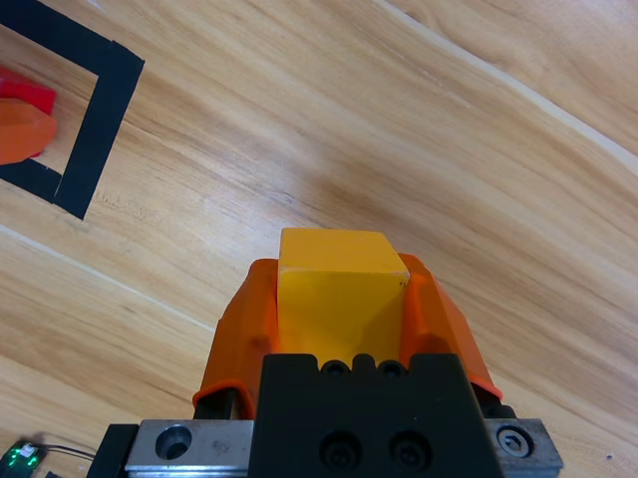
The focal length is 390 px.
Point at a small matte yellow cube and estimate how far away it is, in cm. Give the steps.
Position in the image: (342, 281)
Edges: (278, 295), (401, 301)
Size in the image = √((401 - 278)² + (301 - 295)²) = 123 px
True size ≈ 3.9 cm
Depth = focal length · true size / size in the image = 390 · 3.9 / 123 = 12.4 cm
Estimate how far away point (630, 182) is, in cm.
22.6
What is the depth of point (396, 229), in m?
0.236
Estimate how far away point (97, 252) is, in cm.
24.4
